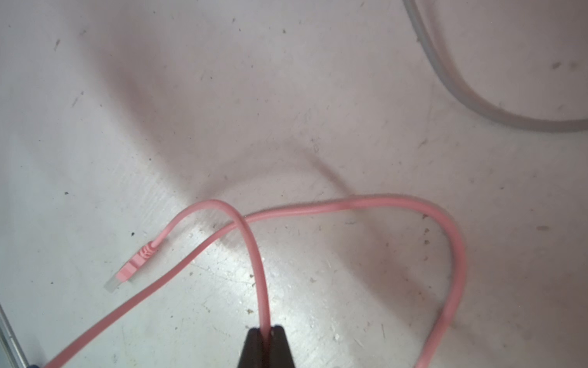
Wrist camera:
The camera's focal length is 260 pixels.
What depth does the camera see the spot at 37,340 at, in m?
0.214 metres or so.

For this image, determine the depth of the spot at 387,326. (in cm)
It's 13.6 centimetres away.

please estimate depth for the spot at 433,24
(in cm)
13.4 centimetres or so.

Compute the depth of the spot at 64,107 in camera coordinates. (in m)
The camera is 0.210 metres from the spot at 64,107.

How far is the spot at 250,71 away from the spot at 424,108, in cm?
9.8 centimetres or so.

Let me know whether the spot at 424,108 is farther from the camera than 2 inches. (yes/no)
Yes

